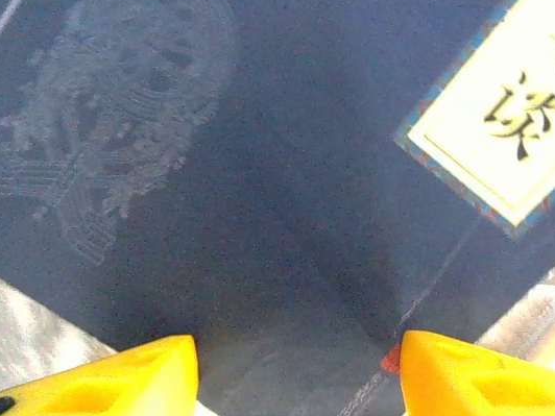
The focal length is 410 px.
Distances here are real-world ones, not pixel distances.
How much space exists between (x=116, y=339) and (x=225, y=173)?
0.167 feet

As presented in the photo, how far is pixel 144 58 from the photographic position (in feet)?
0.295

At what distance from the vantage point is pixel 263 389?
0.350ft

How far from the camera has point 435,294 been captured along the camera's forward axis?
0.325ft

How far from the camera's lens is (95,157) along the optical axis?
0.311 ft

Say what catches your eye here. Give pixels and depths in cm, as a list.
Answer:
- dark blue book [274, 158]: 9.3 cm

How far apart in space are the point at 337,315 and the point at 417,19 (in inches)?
2.81

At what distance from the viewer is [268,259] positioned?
0.323 feet

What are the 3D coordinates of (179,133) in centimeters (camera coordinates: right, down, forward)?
(-2.2, -1.7, 9.3)

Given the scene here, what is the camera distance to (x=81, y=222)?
9.8 centimetres

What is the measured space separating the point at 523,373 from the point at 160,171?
0.273ft

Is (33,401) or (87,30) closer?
(33,401)

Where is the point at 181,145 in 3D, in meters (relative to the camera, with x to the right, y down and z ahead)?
(-0.022, -0.014, 0.094)

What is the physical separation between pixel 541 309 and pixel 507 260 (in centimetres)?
1.7

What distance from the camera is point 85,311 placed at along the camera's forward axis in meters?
0.103

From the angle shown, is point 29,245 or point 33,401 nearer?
point 33,401

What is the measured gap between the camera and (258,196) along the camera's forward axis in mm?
95
